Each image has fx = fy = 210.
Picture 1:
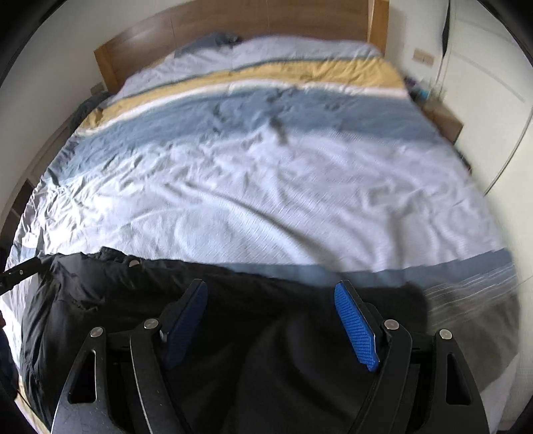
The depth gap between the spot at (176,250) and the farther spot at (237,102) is 23.7 cm.
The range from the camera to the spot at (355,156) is 35.5 cm.
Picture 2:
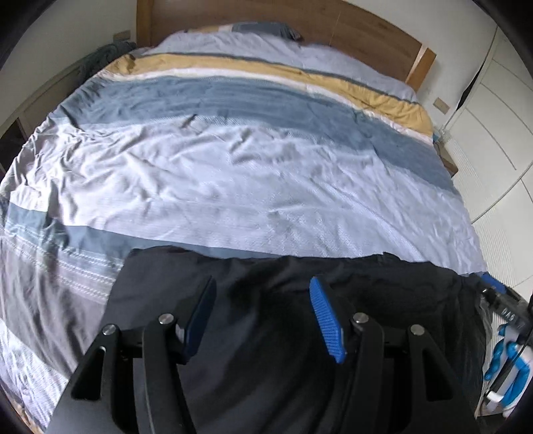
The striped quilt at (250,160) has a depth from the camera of 36.6 cm.
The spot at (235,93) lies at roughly 49.6 cm from the camera.
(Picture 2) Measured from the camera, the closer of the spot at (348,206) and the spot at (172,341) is the spot at (172,341).
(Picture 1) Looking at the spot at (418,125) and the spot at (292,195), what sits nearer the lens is the spot at (292,195).
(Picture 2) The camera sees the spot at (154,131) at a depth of 36.6 cm.
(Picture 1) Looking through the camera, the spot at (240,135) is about 41.4 cm away.
